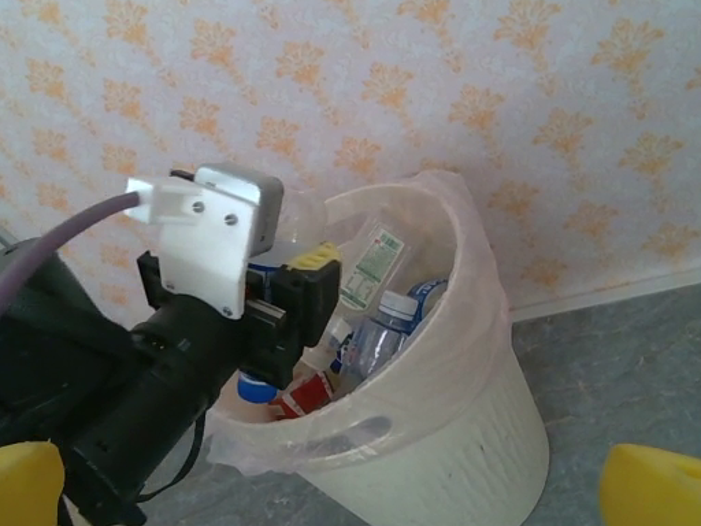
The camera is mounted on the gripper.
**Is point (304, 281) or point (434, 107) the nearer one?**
point (304, 281)

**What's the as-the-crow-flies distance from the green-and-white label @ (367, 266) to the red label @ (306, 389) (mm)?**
Estimated: 132 millimetres.

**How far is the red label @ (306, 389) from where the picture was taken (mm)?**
506 millimetres from the camera.

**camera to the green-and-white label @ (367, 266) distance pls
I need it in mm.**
About 488 millimetres from the camera.

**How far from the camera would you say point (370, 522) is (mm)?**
496 millimetres or so.

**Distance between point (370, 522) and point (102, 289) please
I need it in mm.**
605 millimetres

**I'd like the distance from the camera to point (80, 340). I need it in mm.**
217 millimetres.

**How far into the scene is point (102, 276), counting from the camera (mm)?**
Around 847 millimetres.

